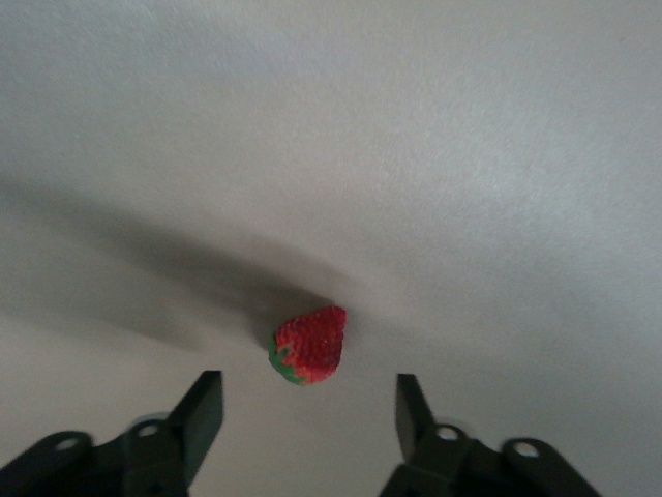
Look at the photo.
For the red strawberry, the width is 3 cm.
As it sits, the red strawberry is 2 cm tall.
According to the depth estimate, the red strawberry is 17 cm from the camera.
